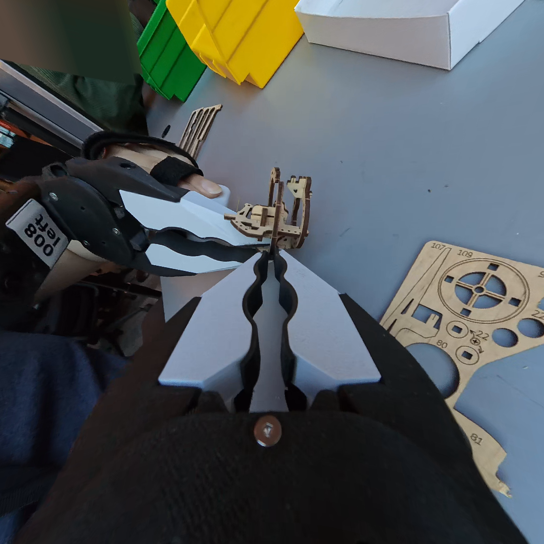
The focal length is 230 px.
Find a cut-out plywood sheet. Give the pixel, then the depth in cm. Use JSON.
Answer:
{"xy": [471, 323], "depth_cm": 10.4}

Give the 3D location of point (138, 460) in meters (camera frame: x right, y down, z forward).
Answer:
(-0.027, 0.038, 0.046)

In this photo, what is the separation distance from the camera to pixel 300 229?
0.13 metres

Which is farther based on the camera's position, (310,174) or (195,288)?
(195,288)

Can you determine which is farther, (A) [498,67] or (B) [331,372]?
(A) [498,67]

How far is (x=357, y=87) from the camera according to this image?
0.19 metres

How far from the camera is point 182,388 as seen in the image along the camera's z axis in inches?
2.46

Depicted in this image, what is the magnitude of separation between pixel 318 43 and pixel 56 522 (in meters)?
0.36

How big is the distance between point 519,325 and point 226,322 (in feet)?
0.40

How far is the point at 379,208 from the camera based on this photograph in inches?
5.87

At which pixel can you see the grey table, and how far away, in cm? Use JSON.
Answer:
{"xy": [382, 147], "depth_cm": 16.1}

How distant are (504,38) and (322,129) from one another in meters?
0.12

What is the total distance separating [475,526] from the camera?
0.126 feet

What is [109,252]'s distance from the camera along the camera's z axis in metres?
0.18

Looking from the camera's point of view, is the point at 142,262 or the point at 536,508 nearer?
the point at 536,508

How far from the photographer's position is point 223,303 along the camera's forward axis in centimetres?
9.2

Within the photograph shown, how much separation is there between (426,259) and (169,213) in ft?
0.50

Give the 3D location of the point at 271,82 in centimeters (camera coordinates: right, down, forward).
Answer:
(-0.1, -23.7, 28.5)

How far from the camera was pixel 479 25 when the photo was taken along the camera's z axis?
132mm
